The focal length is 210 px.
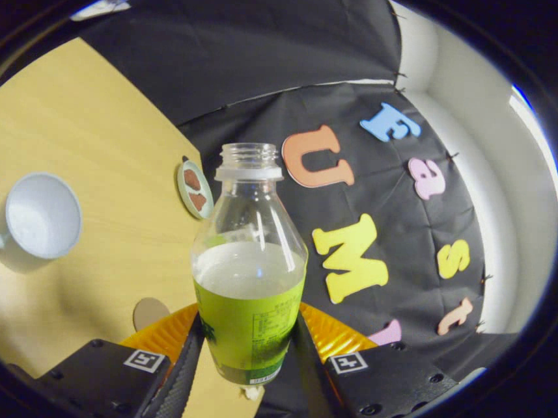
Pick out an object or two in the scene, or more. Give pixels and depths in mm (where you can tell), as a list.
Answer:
- orange ribbed plate (157, 339): 72 mm
- white cup (42, 215)
- small tan round coaster (149, 312): 227 mm
- wooden table (89, 126): 212 mm
- clear plastic bottle (249, 269)

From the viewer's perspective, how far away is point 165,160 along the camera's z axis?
50.5 centimetres

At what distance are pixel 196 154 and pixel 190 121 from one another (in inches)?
10.47

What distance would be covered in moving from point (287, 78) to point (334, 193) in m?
0.69

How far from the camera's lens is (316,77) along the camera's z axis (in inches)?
34.09

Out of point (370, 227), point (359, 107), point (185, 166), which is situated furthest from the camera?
point (359, 107)

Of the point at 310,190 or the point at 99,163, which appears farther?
the point at 310,190

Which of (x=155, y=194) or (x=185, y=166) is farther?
(x=185, y=166)

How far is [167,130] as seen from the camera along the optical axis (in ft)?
1.86

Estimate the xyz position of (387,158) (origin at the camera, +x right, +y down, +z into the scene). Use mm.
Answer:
(497, -263, 831)

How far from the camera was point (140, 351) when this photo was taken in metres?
0.05

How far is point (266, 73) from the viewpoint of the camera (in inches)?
30.45

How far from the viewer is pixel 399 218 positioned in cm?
75.9

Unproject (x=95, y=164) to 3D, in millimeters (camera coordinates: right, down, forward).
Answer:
(-289, -91, 232)

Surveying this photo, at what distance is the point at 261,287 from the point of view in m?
0.09

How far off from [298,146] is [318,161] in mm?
106

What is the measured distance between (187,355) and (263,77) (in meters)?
1.07

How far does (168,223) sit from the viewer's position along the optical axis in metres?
0.42
